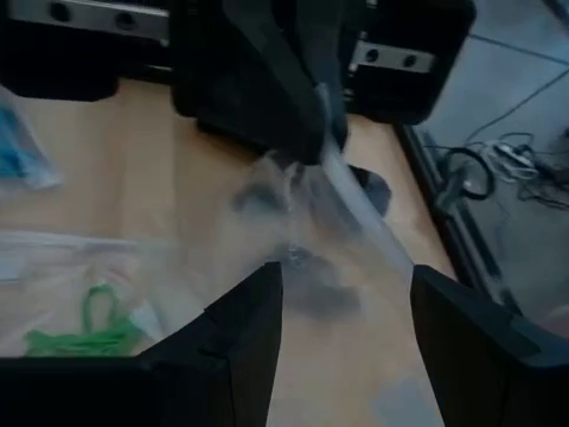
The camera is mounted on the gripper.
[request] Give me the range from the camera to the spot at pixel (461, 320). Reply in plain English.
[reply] It's roughly 72 mm from the lens.
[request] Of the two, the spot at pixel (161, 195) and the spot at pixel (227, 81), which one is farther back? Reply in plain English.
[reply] Looks like the spot at pixel (161, 195).
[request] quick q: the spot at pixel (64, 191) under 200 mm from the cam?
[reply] No.
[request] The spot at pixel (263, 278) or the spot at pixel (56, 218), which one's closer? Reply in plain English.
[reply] It looks like the spot at pixel (263, 278) is nearer.
